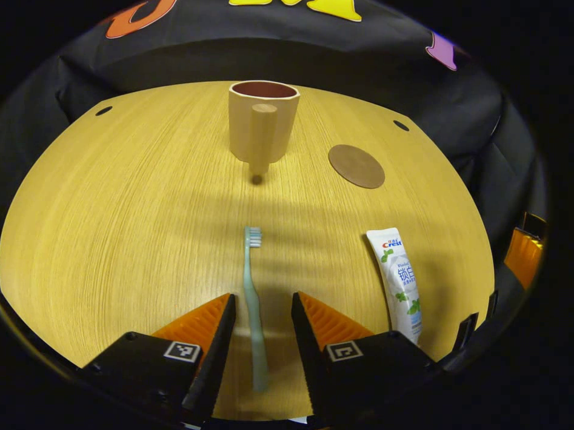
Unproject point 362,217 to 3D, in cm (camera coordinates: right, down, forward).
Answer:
(8.2, 0.2, 19.5)

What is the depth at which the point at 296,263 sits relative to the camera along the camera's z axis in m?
0.154

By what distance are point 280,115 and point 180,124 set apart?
0.555 feet

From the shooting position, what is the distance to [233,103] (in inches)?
5.93

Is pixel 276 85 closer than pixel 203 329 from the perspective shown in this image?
No

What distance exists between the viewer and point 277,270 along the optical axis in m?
0.148

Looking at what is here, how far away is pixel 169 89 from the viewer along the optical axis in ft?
0.960

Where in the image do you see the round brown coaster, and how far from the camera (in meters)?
(356, 166), 0.237 meters

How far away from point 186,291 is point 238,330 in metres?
0.053

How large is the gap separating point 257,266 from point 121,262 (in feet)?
0.403

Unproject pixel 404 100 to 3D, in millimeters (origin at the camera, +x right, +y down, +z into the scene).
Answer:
(390, -410, 417)

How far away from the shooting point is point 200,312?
101 millimetres

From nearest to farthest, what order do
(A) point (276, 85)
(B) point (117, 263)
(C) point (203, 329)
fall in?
1. (C) point (203, 329)
2. (B) point (117, 263)
3. (A) point (276, 85)

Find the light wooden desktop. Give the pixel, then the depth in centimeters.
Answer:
(122, 240), 12.5 centimeters

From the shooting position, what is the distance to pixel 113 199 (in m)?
0.141

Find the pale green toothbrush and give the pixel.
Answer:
(253,306)

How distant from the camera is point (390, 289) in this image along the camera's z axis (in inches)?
5.76

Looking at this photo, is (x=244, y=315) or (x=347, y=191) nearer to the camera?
(x=244, y=315)

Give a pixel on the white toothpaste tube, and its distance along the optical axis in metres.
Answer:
(399, 282), 0.142 metres

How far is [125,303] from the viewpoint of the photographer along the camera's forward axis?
0.323 feet

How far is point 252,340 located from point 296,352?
0.038 meters
